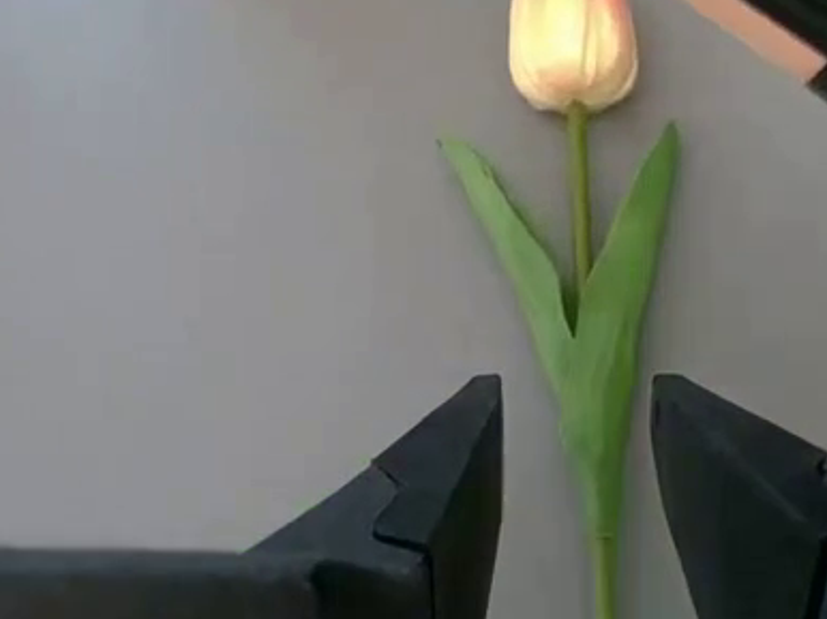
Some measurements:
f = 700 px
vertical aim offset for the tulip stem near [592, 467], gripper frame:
Down: 32 millimetres.
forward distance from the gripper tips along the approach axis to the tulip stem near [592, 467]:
35 millimetres.
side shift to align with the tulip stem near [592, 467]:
Right: 7 millimetres.
